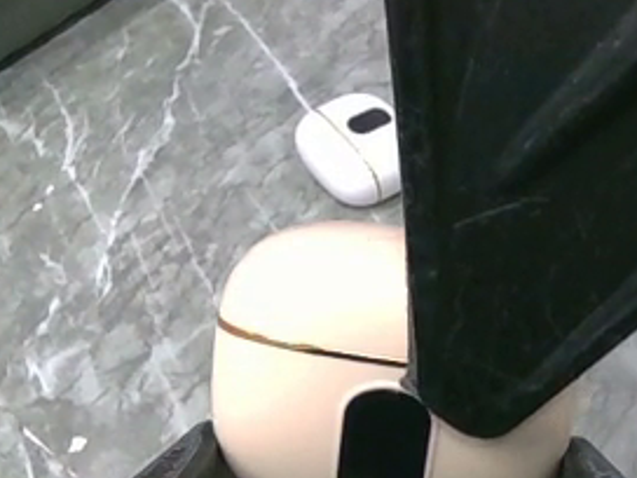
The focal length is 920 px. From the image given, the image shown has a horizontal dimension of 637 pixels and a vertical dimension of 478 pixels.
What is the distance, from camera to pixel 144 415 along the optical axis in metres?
0.33

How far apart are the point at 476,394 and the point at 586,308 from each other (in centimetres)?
1.8

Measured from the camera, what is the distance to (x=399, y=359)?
0.399ft

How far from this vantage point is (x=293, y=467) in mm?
129

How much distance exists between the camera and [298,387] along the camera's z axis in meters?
0.13

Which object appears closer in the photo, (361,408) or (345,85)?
(361,408)

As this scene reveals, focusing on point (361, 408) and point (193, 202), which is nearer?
point (361, 408)

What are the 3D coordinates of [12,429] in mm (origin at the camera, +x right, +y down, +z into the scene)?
(-108, 69, 337)

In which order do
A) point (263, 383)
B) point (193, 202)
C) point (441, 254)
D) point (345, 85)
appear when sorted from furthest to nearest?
point (345, 85), point (193, 202), point (263, 383), point (441, 254)

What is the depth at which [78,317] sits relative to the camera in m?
0.37

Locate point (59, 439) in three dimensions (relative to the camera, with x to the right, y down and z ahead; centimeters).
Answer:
(-9.1, 7.1, 33.2)

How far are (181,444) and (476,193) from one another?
0.203ft

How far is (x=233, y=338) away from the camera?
0.13m

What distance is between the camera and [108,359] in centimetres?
35.2

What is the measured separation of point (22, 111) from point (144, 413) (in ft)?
0.60

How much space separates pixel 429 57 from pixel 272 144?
1.073ft

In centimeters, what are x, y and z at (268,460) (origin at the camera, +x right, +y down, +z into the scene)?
(-0.7, 3.2, 13.0)

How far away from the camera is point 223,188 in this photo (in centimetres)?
40.4

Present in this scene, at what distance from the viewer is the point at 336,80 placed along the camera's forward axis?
0.44 m

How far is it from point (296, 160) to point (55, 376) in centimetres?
13.6

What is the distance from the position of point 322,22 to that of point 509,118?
387 mm

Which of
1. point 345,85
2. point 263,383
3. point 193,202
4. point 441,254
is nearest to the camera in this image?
point 441,254

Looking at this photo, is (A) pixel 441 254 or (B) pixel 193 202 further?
(B) pixel 193 202
